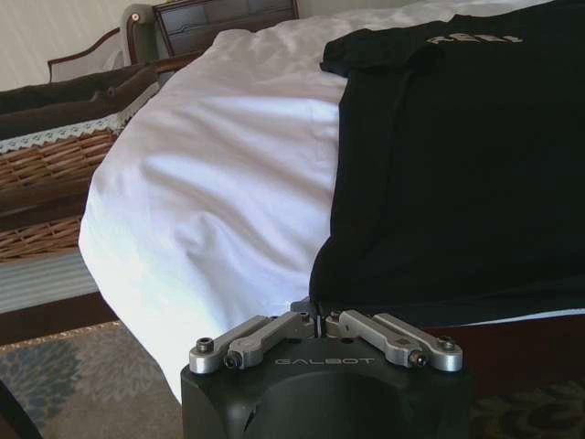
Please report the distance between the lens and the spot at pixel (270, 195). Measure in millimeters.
281mm, roughly.
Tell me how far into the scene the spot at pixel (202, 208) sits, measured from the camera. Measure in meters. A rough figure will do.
It's 0.27m away.
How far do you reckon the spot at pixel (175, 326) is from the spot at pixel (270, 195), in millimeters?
That's roughly 119mm.
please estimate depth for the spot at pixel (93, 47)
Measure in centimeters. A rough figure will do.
Maybe 315cm.
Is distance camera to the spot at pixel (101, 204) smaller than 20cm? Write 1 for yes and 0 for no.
0
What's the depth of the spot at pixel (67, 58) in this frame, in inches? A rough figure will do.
The camera is 126in from the spot at pixel (67, 58).
